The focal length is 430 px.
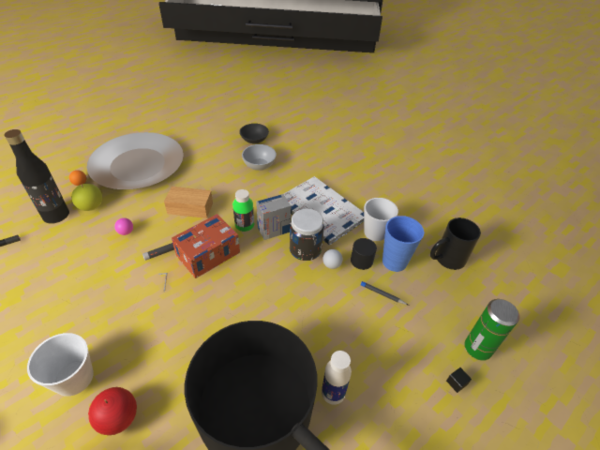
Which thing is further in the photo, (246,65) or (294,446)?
(246,65)

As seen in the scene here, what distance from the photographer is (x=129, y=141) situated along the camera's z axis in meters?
1.217

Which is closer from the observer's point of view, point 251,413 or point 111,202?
point 251,413

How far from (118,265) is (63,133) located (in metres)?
0.569

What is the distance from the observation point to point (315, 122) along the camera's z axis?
134.2 centimetres

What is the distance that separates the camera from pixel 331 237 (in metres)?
0.987

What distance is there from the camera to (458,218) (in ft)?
3.050

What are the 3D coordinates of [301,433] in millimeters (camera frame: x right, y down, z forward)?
(2, 290, 594)

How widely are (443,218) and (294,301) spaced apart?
1.464ft

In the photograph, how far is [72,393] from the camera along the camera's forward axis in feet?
2.378

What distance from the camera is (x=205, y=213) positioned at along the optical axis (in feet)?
3.357

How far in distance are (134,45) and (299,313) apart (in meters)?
1.359

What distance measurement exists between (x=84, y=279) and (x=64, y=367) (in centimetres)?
19.7

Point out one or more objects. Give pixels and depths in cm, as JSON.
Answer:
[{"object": "book", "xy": [328, 205], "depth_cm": 106.0}, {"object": "jar", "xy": [306, 234], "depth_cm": 89.1}, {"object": "bottle", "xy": [37, 180], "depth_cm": 91.8}]

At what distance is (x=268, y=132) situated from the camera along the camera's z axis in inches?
48.98

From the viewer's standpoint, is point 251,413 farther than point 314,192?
No

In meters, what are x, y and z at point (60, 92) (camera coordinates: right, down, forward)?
(-0.791, -0.438, 1.412)

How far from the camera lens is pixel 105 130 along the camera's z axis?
1272 mm
